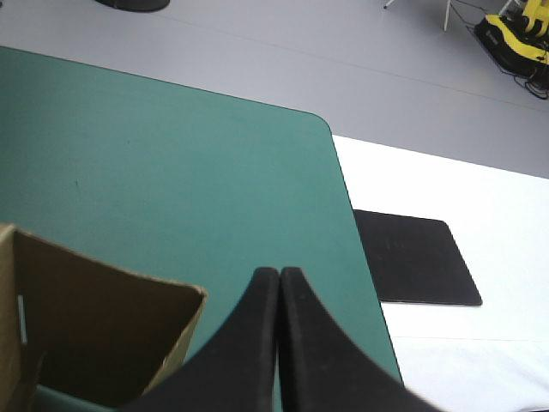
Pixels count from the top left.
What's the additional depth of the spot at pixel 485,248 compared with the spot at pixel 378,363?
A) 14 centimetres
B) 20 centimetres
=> B) 20 centimetres
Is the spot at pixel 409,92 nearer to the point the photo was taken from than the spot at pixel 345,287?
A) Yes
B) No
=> B) No
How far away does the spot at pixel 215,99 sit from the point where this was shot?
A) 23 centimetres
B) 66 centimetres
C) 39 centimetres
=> B) 66 centimetres
